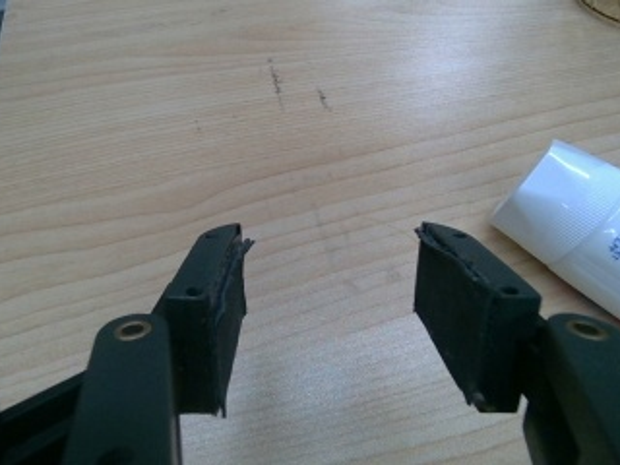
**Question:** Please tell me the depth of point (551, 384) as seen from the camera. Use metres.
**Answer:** about 0.066 m

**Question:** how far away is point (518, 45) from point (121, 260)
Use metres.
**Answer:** about 0.234 m

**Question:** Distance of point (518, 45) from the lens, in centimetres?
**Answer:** about 23.7 cm

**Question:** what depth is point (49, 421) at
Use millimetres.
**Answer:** about 64 mm

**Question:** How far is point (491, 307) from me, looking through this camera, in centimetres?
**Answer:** about 7.2 cm

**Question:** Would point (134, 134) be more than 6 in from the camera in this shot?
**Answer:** yes

